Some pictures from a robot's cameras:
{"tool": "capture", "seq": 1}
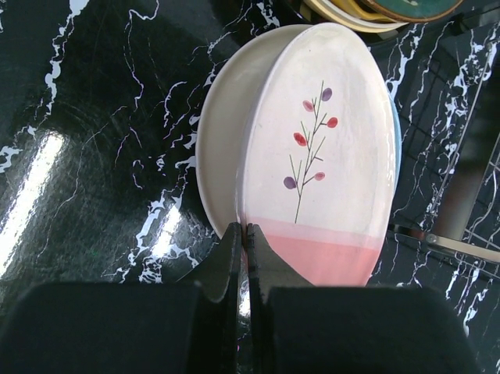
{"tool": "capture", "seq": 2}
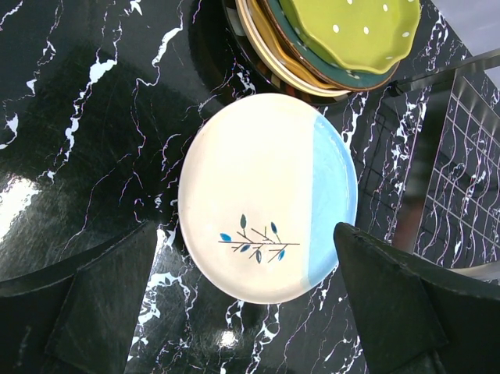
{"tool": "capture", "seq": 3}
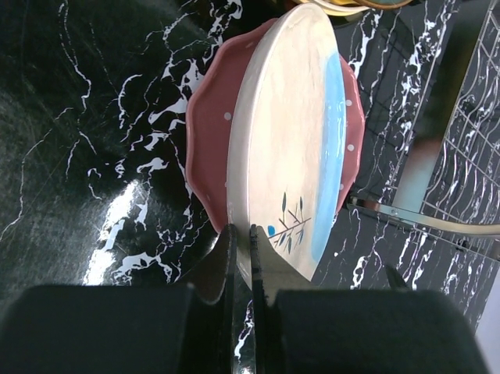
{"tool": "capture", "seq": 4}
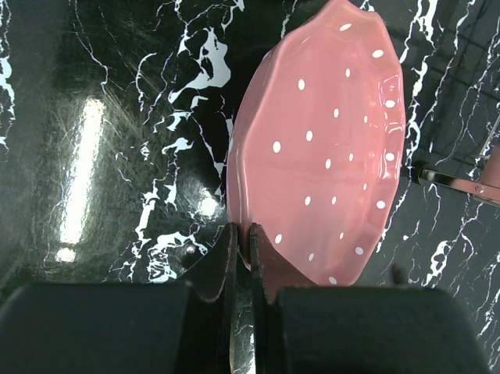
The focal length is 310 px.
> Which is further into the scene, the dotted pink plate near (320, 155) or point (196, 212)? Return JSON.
{"estimate": "point (196, 212)"}
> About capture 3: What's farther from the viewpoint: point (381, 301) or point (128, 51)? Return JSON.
{"estimate": "point (128, 51)"}
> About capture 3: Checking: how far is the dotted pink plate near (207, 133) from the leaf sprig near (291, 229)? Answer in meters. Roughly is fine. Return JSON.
{"estimate_m": 0.09}
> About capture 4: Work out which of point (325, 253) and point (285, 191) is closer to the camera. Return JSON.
{"estimate": "point (285, 191)"}
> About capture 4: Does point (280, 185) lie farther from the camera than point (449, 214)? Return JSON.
{"estimate": false}
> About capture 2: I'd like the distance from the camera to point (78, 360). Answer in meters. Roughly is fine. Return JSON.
{"estimate_m": 0.08}
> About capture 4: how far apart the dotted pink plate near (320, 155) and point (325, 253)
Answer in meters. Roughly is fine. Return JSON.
{"estimate_m": 0.08}
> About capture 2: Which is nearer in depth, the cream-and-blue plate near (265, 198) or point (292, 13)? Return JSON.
{"estimate": "point (292, 13)"}
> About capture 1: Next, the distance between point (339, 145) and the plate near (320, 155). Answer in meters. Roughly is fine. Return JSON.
{"estimate_m": 0.02}
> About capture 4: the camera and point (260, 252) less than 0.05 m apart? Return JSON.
{"estimate": false}
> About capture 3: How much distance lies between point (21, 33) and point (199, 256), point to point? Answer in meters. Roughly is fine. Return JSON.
{"estimate_m": 0.20}
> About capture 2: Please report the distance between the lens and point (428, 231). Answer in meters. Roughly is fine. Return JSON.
{"estimate_m": 0.50}
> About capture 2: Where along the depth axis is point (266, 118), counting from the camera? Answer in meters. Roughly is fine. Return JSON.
{"estimate_m": 0.30}
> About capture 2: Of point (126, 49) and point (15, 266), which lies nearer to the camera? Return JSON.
{"estimate": "point (15, 266)"}
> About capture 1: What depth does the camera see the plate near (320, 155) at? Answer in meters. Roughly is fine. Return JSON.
{"estimate_m": 0.20}
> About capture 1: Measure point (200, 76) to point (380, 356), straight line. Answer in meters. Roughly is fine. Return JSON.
{"estimate_m": 0.25}
